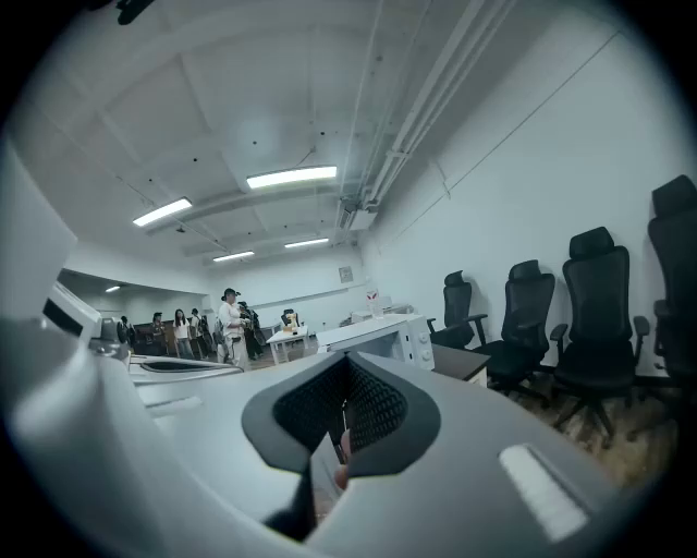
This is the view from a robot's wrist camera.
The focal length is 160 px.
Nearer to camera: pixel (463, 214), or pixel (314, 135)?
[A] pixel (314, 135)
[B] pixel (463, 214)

[B] pixel (463, 214)

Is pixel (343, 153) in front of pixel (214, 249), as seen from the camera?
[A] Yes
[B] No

[A] Yes

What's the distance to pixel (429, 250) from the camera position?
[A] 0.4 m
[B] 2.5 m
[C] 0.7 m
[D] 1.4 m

[B] 2.5 m

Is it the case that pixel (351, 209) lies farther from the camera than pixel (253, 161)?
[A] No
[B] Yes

[B] Yes

